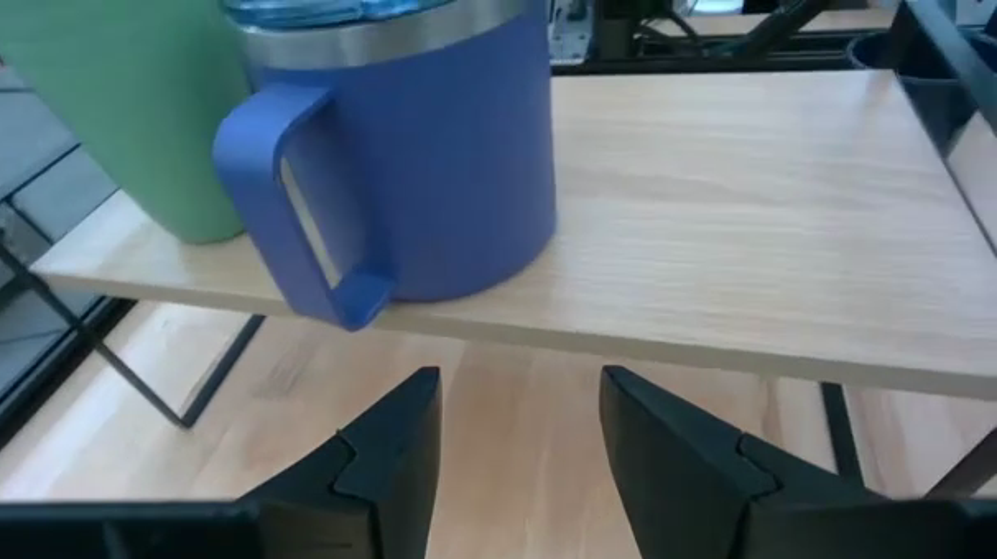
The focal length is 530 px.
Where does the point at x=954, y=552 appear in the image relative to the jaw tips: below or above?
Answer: The point at x=954, y=552 appears below the jaw tips in the image.
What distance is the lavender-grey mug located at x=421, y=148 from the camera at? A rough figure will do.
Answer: The lavender-grey mug located at x=421, y=148 sits about 155 mm away.
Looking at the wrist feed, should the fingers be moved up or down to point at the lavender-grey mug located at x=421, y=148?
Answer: Up, in the image.
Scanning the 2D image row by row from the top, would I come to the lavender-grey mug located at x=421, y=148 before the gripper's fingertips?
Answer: Yes.
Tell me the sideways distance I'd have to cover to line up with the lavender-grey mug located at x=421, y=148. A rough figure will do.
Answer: 26 mm left or so.
